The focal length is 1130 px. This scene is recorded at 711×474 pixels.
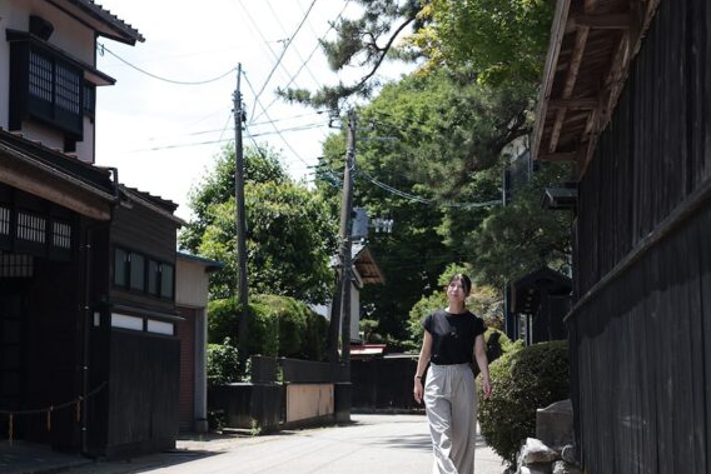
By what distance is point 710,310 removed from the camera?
15.3ft

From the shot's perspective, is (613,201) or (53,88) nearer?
(613,201)

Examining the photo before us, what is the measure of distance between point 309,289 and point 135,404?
19.3 metres

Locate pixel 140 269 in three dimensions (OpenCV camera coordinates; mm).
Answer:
(-3655, 554, 19344)

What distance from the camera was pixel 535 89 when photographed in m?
22.4

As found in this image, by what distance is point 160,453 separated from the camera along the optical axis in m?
19.4

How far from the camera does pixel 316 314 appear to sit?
37.0 m

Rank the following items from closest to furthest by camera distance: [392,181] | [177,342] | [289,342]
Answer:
[177,342] → [289,342] → [392,181]

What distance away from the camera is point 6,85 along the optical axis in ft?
64.2

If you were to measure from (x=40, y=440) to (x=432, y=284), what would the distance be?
1807 inches

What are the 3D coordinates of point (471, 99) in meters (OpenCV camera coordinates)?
(2.59, -3.07, 25.25)

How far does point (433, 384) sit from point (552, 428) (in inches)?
55.3

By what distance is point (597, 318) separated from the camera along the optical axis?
9.49m

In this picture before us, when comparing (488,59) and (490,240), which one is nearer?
(488,59)

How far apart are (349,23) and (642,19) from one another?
69.5 ft

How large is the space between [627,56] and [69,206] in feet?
32.5

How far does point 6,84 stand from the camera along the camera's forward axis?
1954cm

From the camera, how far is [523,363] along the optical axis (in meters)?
13.0

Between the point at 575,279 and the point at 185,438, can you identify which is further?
the point at 185,438

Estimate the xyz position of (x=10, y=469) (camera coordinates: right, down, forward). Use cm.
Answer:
(-442, 299, 1460)

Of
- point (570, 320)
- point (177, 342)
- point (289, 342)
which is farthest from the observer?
point (289, 342)

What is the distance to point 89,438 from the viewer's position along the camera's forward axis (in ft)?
55.8

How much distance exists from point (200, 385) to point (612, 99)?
1856 cm
